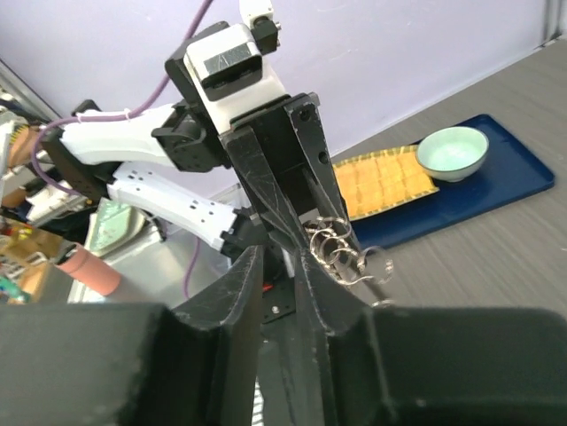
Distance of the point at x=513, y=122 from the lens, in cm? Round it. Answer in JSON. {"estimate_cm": 63}
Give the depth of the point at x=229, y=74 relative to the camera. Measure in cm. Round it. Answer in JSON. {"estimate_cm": 22}
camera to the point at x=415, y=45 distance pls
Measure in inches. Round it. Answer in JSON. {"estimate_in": 29}
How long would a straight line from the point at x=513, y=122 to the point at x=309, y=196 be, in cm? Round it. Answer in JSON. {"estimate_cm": 54}
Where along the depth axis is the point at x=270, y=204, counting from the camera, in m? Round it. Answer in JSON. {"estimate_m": 0.24}
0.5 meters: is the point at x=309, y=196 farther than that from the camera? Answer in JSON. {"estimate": false}
